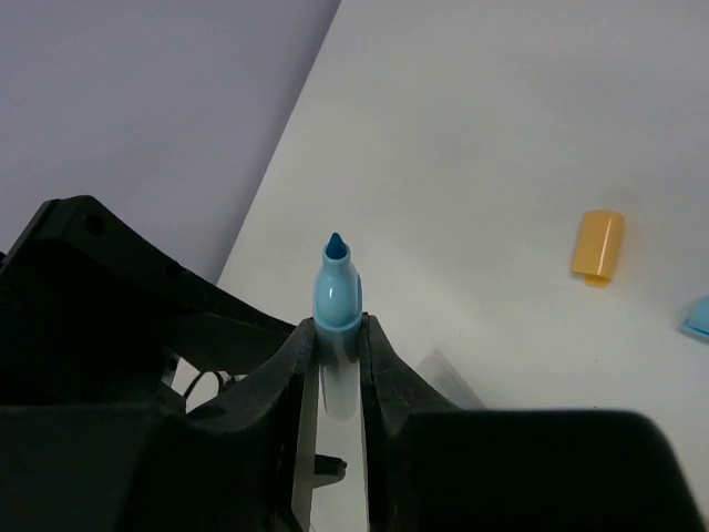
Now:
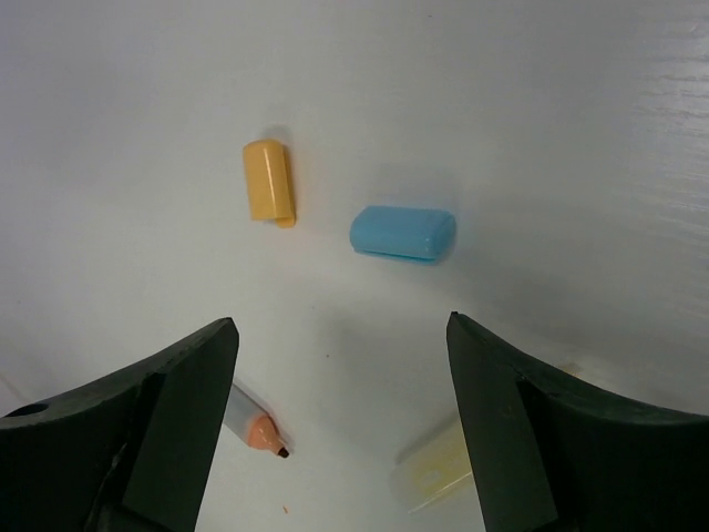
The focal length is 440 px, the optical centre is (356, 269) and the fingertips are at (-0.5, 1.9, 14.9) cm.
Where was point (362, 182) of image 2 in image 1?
[699, 272]
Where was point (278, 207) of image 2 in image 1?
[603, 268]
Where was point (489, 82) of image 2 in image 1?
out of view
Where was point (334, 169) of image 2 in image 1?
[669, 252]
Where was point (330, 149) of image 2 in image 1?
[672, 235]
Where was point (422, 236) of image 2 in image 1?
out of view
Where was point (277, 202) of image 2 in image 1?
[604, 263]
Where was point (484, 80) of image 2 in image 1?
out of view
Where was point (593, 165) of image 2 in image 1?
out of view
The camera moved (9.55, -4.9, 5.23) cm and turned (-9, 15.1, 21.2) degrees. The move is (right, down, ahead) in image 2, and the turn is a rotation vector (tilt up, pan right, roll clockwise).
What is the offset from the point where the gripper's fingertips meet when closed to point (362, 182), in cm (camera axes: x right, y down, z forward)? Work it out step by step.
Match in image 1: (699, 272)
Lens distortion: small
With the camera's turn undone = (699, 272) rotated by (9, -15.1, -21.2) degrees = (520, 117)
Parallax in x = 520 - 362 = 158 px
Pixels from centre = 520 - 356 = 164 px
Depth = (focal length × move right - pixels from centre × move ahead) / parallax = (440 × 9.55 - 164 × 5.23) / 158 = (4202 - 857.72) / 158 = 3344.28 / 158 = 21.2 cm
Right of the camera = (x - centre x) × depth / focal length = (362 - 356) × 21.2 / 440 = 0.3 cm
Down from the camera = (y - centre y) × depth / focal length = (182 - 269) × 21.2 / 440 = -4.2 cm
From the fingertips = (right, down, depth) - fingertips = (0.3, -4.2, 21.2) - (-0.5, 1.9, 14.9) = (0.8, -6.1, 6.3) cm
Would closing now pinch that exact spot? no
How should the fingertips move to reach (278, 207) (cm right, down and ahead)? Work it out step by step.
Match in image 1: (603, 268)
Lens distortion: small
With the camera's turn undone = (603, 268) rotated by (9, -15.1, -21.2) degrees = (446, 140)
Parallax in x = 446 - 278 = 168 px
Pixels from centre = 446 - 356 = 90 px
Depth = (focal length × move right - pixels from centre × move ahead) / parallax = (440 × 9.55 - 90 × 5.23) / 168 = (4202 - 470.7) / 168 = 3731.3 / 168 = 22.2 cm
Right of the camera = (x - centre x) × depth / focal length = (278 - 356) × 22.2 / 440 = -3.9 cm
Down from the camera = (y - centre y) × depth / focal length = (207 - 269) × 22.2 / 440 = -3.1 cm
From the fingertips = (right, down, depth) - fingertips = (-3.9, -3.1, 22.2) - (-0.5, 1.9, 14.9) = (-3.4, -5.0, 7.3) cm
Would closing now pinch that exact spot? no
